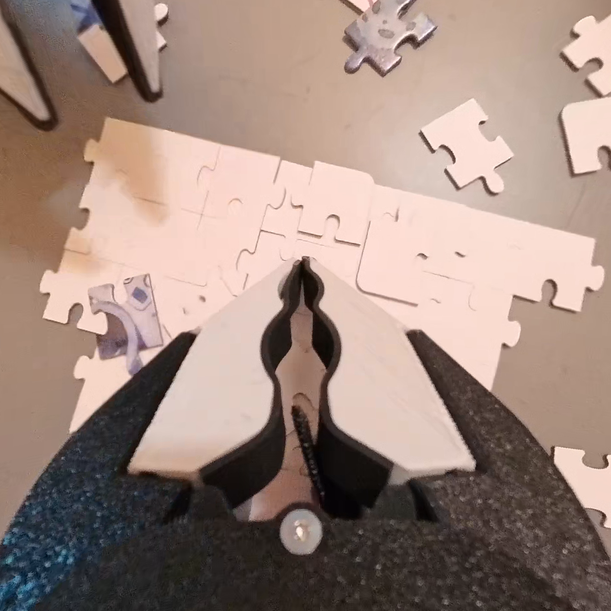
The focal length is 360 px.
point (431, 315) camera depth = 15.1 cm
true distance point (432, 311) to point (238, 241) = 8.8 cm
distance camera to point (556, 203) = 15.3 cm
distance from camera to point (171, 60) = 16.6 cm
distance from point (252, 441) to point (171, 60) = 17.8 cm
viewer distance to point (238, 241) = 15.7 cm
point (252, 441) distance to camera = 6.9 cm
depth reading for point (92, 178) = 16.3 cm
